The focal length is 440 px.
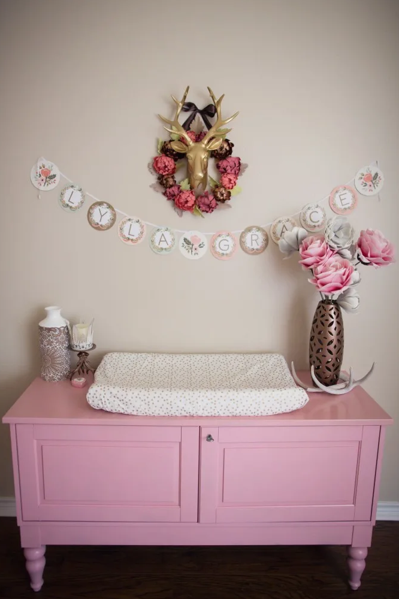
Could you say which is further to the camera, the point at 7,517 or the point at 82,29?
the point at 7,517

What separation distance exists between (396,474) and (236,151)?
1.73 meters

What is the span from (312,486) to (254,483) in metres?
0.22

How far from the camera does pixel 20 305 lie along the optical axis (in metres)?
1.99

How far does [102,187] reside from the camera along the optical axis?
1913 millimetres

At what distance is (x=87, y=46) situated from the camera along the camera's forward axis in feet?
5.99

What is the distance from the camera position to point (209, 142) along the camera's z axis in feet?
6.00

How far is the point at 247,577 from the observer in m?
1.82

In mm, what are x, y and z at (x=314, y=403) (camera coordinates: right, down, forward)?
(457, 412, 1742)

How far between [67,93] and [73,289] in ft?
2.73

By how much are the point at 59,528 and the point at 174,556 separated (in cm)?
55

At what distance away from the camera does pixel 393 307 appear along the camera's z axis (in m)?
2.05

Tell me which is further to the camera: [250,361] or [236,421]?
[250,361]

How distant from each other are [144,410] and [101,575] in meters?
0.79

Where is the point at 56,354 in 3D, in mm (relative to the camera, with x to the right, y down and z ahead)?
(-608, 235, 1861)

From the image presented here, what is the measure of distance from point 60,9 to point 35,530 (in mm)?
2078

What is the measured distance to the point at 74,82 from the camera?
1.84m

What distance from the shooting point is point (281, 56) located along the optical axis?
186cm

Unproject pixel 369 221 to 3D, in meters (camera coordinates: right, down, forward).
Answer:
(0.76, -0.35, 1.98)

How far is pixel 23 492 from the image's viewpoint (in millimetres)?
1645
